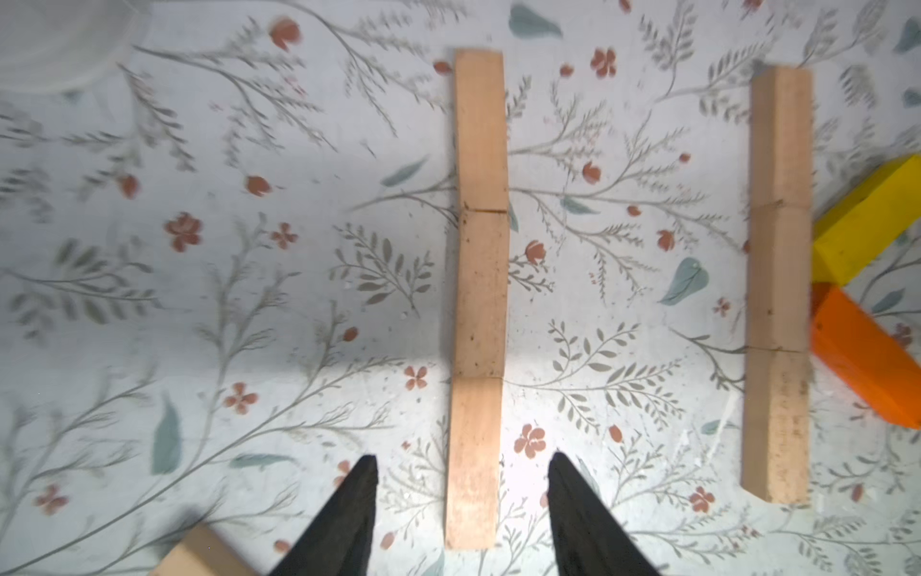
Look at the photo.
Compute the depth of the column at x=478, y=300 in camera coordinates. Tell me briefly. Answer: From the lens, the column at x=478, y=300 is about 15.4 centimeters away.
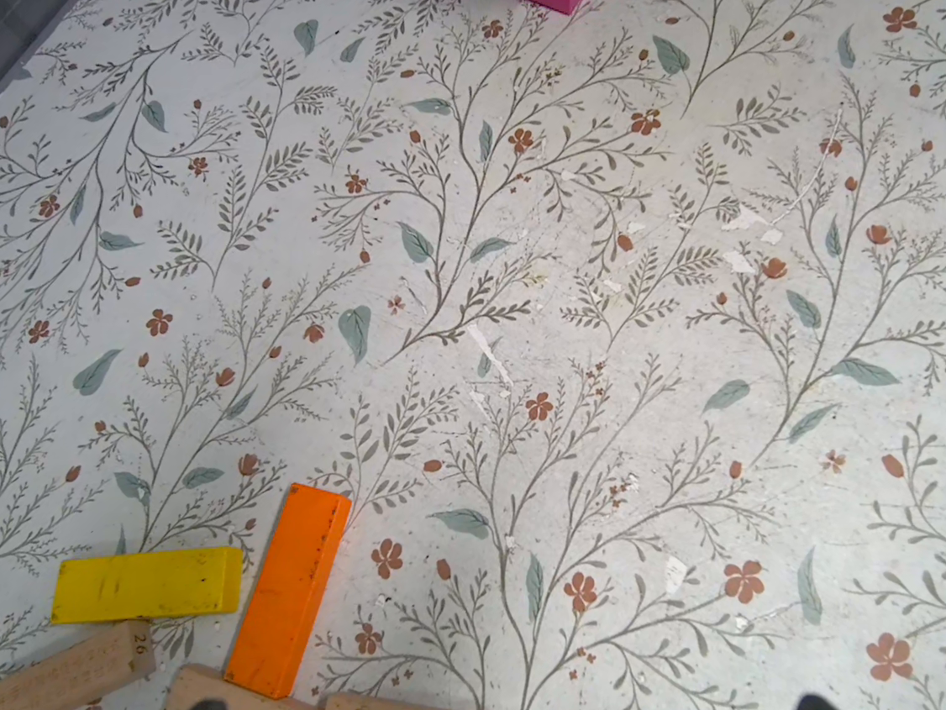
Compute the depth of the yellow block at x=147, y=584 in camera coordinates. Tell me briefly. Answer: From the lens, the yellow block at x=147, y=584 is about 27.5 centimeters away.
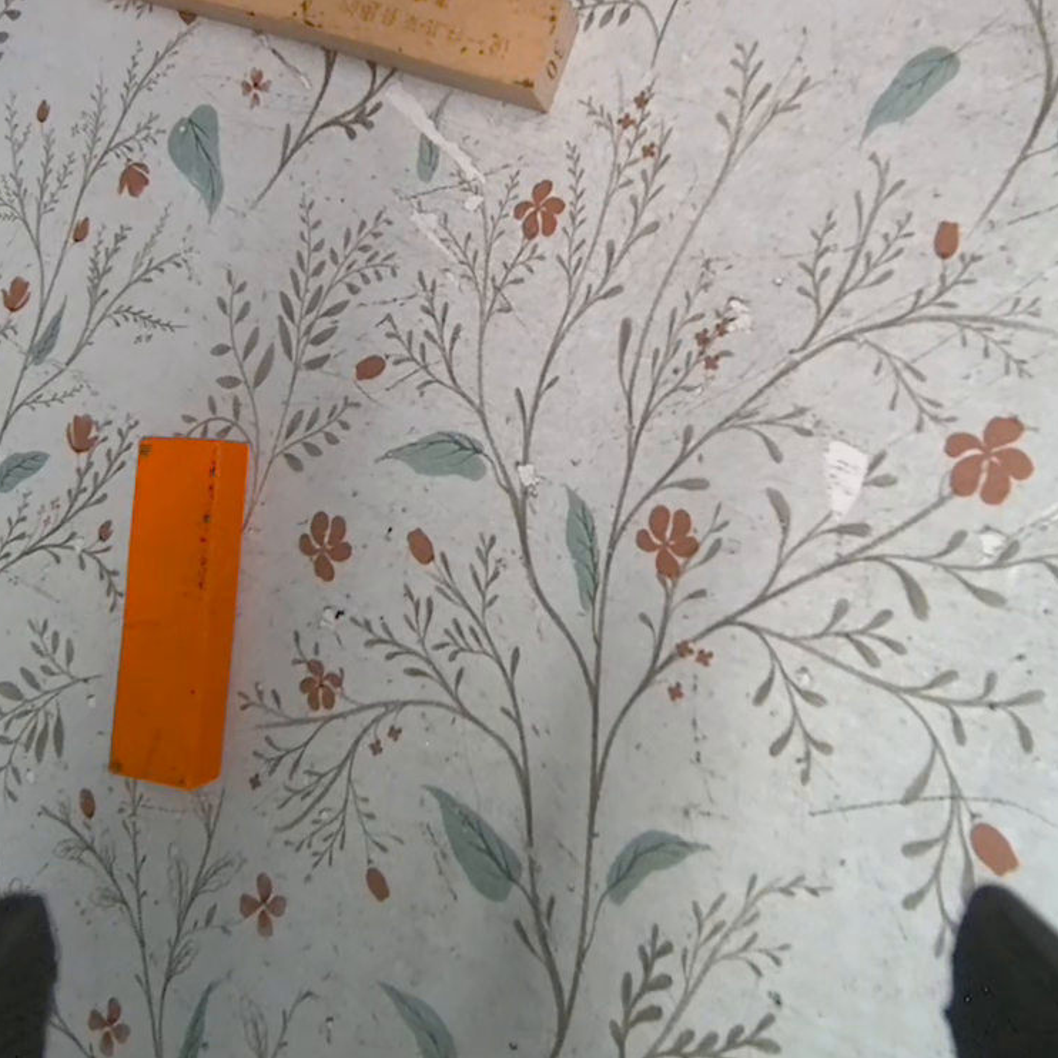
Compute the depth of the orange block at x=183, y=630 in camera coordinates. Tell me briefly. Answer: From the lens, the orange block at x=183, y=630 is about 26.3 centimeters away.
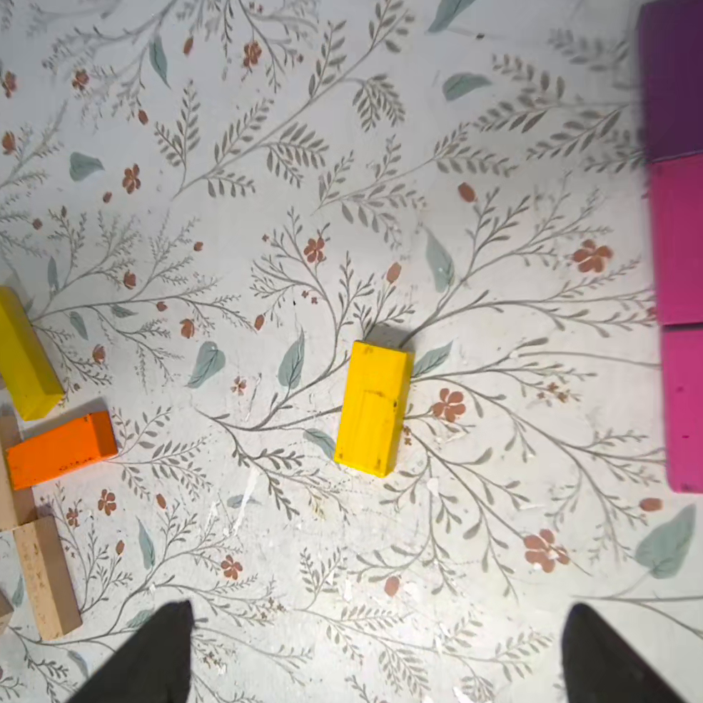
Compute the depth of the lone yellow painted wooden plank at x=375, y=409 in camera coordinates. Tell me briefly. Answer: From the lens, the lone yellow painted wooden plank at x=375, y=409 is about 23.8 centimeters away.
